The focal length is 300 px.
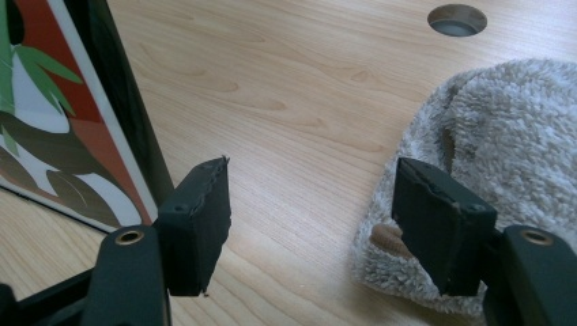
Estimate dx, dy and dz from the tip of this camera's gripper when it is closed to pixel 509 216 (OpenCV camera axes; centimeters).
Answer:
(7.9, 1.5, 0.3)

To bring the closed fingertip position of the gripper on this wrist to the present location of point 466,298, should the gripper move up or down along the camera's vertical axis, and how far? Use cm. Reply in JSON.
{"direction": "down", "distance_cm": 4.6}

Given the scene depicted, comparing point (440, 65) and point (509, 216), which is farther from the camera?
point (440, 65)

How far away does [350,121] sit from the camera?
0.223 metres

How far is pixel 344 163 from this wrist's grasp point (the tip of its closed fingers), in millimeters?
98

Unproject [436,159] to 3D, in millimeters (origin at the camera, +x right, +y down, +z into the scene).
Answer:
(87, -2, 173)

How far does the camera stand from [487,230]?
0.219 feet

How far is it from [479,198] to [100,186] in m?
0.179

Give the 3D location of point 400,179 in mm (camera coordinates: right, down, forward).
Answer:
(36, 5, 93)

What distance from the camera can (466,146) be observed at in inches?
6.02

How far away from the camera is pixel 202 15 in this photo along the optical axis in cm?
32.7

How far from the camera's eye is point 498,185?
12.4cm

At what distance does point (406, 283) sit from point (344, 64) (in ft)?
0.633

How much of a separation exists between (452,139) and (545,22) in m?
0.187

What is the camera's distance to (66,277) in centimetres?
18.9

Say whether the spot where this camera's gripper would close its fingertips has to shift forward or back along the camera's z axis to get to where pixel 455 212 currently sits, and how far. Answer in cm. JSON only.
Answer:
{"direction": "back", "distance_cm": 4.4}

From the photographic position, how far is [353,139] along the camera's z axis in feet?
0.704

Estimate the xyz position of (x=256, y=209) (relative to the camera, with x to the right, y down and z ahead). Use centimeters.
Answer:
(-2.1, 3.1, 19.6)

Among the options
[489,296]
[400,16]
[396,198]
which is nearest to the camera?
[489,296]

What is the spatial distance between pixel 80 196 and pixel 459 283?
20.4 cm

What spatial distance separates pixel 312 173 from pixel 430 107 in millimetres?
85

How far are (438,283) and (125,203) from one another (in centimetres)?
15.8

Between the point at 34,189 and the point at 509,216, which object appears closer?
the point at 509,216

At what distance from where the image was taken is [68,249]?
0.655 ft

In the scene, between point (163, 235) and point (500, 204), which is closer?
point (163, 235)

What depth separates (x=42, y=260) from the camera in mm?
198

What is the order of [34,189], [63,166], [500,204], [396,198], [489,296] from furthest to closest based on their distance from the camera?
1. [34,189]
2. [63,166]
3. [500,204]
4. [396,198]
5. [489,296]
